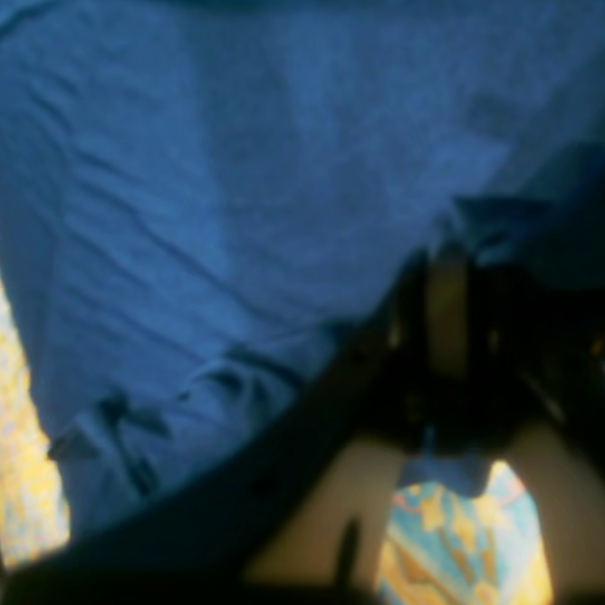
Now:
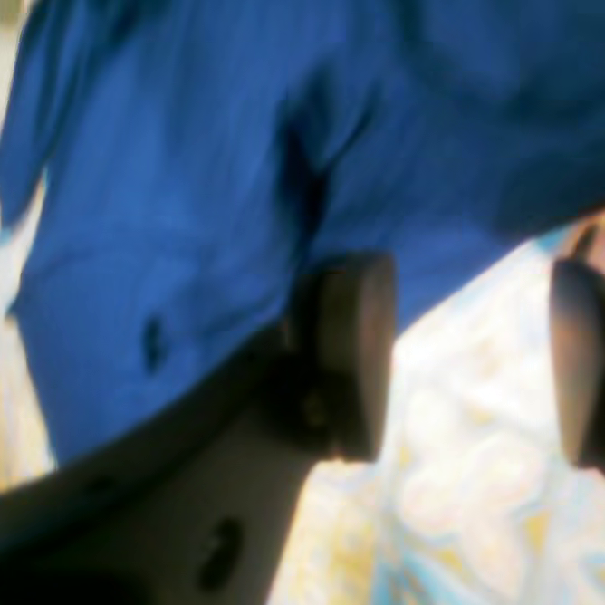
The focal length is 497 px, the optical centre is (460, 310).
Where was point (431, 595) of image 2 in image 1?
hidden
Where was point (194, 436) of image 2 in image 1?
on the gripper
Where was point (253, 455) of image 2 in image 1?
on the gripper
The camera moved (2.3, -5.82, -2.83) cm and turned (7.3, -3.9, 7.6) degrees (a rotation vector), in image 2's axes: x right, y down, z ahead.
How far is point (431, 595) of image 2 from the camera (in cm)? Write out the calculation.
In image 1: hidden, so can't triangulate
Depth ≈ 21.9 cm
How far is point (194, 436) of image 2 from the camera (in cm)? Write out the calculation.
In image 1: it moves with the camera, so can't triangulate
Depth ≈ 6.5 cm
